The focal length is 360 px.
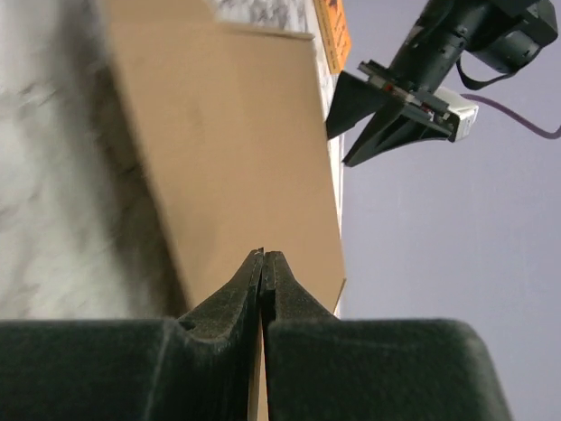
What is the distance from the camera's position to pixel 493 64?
0.37 metres

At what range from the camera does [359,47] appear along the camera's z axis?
738mm

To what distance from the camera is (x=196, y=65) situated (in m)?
0.17

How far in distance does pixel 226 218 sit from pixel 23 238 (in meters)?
0.09

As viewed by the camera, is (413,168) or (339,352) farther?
(413,168)

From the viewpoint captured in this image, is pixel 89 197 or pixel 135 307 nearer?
pixel 89 197

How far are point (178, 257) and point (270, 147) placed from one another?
0.341 ft

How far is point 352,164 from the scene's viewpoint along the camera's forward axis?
379 millimetres

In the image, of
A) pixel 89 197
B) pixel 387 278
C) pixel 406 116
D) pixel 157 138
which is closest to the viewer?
pixel 157 138

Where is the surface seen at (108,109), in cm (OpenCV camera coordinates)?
(-9.1, -5.3, 18.7)

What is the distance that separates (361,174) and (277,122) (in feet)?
1.57

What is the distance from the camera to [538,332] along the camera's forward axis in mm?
546

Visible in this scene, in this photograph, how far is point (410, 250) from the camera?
25.13 inches

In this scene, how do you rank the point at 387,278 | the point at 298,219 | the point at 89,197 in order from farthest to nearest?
the point at 387,278
the point at 298,219
the point at 89,197

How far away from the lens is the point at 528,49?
346 millimetres

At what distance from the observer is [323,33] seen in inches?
22.69

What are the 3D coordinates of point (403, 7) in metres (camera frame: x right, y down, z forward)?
(0.249, -0.411, 0.715)

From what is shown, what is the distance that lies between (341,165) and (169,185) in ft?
1.84

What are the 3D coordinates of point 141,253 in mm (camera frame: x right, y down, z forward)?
(-81, 25, 205)

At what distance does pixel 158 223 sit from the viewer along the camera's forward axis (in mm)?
220

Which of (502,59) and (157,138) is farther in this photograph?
(502,59)

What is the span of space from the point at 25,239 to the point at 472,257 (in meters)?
0.63
